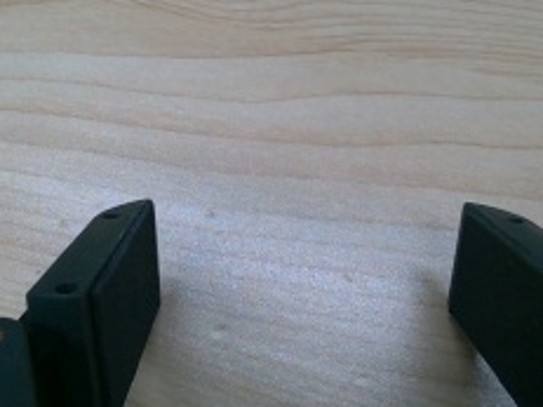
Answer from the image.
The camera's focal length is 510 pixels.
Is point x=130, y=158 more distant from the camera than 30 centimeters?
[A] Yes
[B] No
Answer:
[B] No
